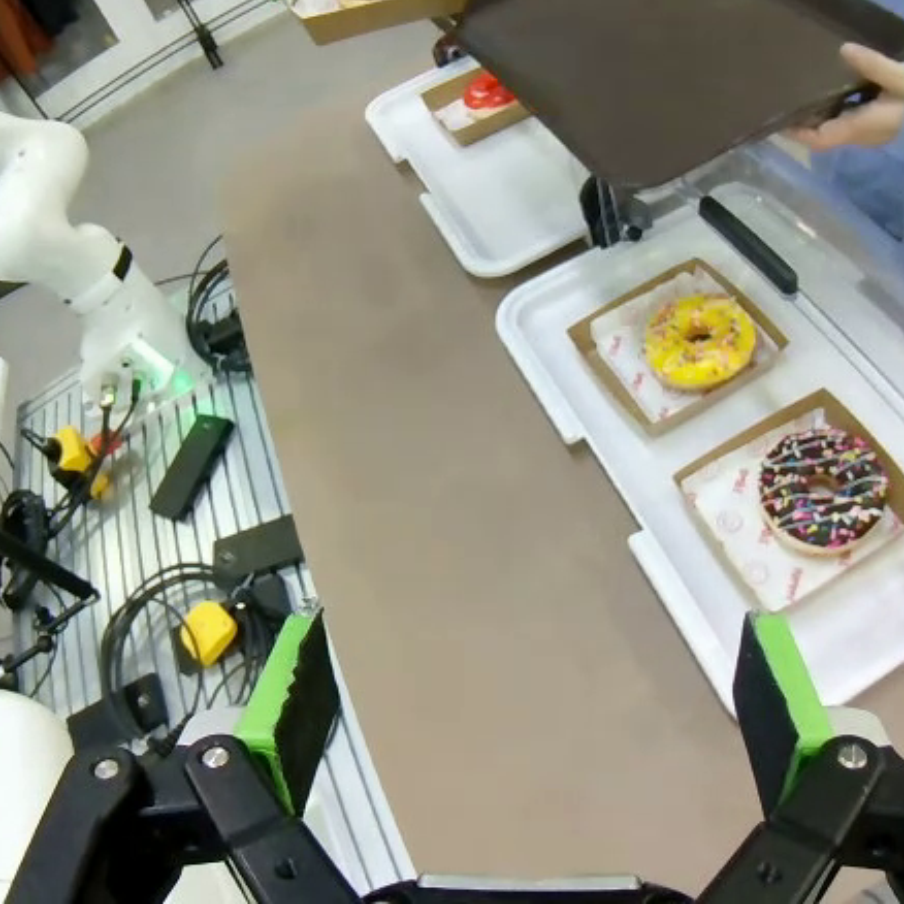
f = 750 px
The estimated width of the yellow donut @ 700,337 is 9.1 centimetres.
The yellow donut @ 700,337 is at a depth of 61.1 centimetres.
